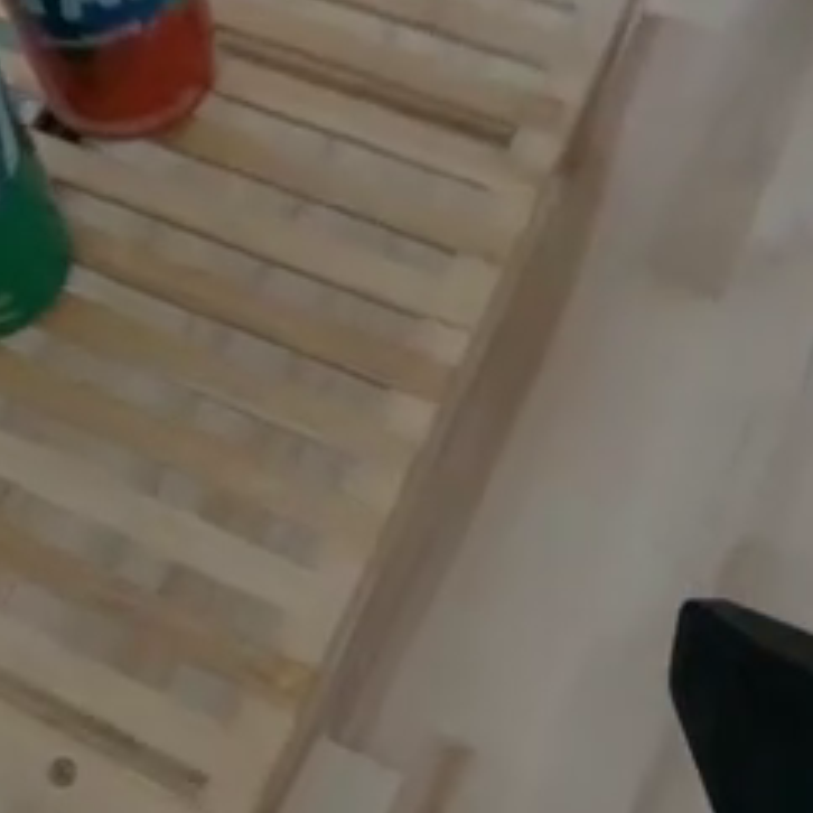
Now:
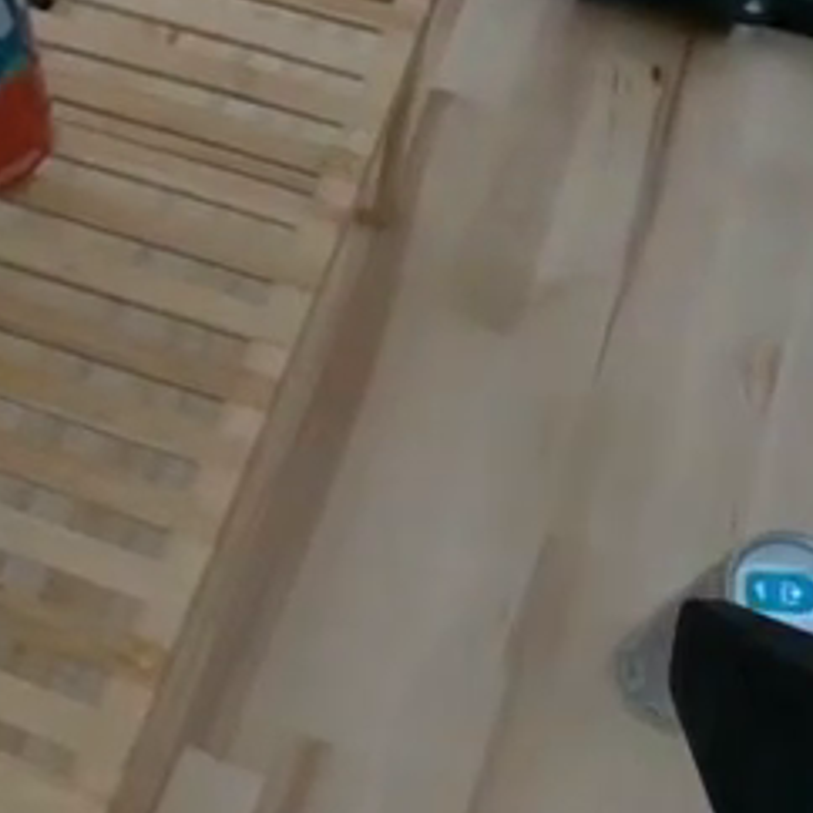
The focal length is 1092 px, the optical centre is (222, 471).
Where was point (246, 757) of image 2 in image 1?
[384, 751]
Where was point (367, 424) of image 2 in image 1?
[542, 397]
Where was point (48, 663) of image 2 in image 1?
[180, 673]
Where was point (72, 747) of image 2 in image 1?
[200, 770]
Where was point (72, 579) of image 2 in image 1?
[210, 581]
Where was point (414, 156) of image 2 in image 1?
[618, 90]
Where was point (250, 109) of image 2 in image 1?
[441, 43]
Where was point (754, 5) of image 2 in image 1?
out of view
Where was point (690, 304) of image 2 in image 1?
out of view
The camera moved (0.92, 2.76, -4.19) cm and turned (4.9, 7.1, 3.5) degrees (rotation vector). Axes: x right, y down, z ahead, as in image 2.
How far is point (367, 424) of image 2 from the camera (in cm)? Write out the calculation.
In image 1: (542, 397)
Lens distortion: small
Without the rotation = (542, 397) rotated by (-4.9, -7.1, -3.5) degrees = (397, 477)
Disparity in y = 477 − 424 = 53 px
Pixels from centre = 477 − 471 = 6 px
Depth = (focal length × move down − pixels from centre × move ahead) / disparity = (1092 × 2.76 − 6 × (-4.19)) / 53 = (3013.92 − (-25.14)) / 53 = 3039.06 / 53 = 57.3 cm
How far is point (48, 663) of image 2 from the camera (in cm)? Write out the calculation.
In image 1: (180, 673)
Lens distortion: small
Without the rotation = (180, 673) rotated by (-4.9, -7.1, -3.5) degrees = (57, 781)
Disparity in y = 781 − 663 = 118 px
Pixels from centre = 781 − 471 = 310 px
Depth = (focal length × move down − pixels from centre × move ahead) / disparity = (1092 × 2.76 − 310 × (-4.19)) / 118 = (3013.92 − (-1298.9)) / 118 = 4312.82 / 118 = 36.5 cm
